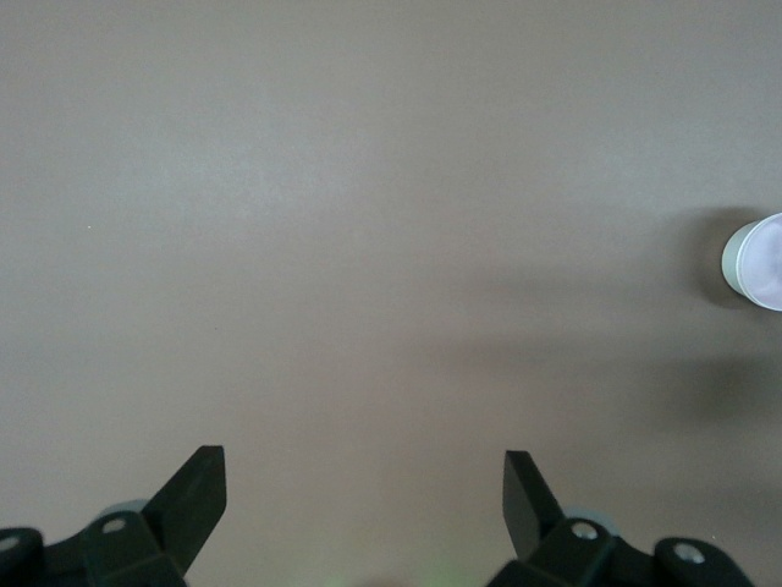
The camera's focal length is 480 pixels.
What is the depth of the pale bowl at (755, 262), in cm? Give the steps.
Actual span ~ 9.6 cm
Opposite edges: (751, 223), (751, 301)
Span in the image = 301 - 223 = 78 px
Distance = focal length * actual span / span in the image = 480 * 9.6 / 78 = 59.1 cm
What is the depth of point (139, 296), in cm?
62.0
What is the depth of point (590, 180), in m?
0.597
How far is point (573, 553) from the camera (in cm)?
9.7
